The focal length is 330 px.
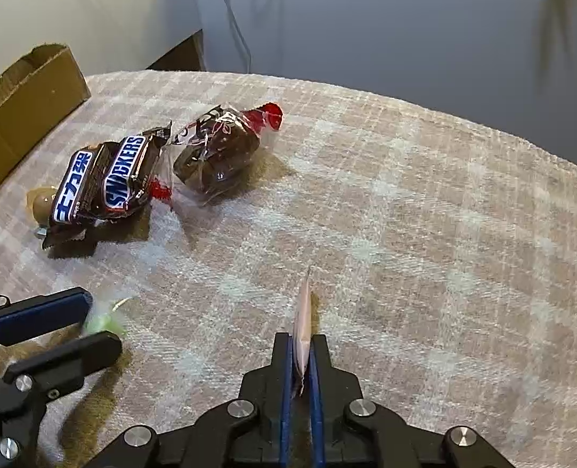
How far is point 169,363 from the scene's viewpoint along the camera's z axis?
12.6 centimetres

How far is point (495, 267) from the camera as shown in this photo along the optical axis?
135 mm

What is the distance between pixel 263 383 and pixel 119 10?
647 mm

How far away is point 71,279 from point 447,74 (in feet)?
2.07

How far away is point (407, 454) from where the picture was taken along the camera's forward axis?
0.187 feet

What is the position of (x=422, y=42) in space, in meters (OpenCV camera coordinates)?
(0.236, -0.349, 0.481)

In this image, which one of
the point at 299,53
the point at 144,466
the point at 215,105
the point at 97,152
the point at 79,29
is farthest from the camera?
the point at 299,53

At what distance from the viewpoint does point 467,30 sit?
41.8cm

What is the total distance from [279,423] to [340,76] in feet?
2.22

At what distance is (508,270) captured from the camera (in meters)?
0.13

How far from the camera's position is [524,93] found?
1.452ft

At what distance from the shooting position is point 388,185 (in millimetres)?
167

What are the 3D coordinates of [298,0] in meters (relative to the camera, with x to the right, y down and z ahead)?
(0.016, -0.454, 0.516)

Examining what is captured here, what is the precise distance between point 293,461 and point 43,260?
7.14 inches

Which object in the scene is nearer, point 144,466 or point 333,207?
point 144,466

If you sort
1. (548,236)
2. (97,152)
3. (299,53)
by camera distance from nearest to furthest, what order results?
(548,236) < (97,152) < (299,53)

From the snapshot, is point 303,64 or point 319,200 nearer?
point 319,200

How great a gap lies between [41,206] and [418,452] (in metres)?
0.24

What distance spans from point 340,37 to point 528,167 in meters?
0.51

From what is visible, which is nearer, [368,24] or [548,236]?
[548,236]

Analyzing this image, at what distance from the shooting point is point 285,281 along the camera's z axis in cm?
14.2

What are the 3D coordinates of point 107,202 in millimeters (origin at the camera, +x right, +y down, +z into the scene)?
(-100, -19, 163)

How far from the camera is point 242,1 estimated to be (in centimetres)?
55.9
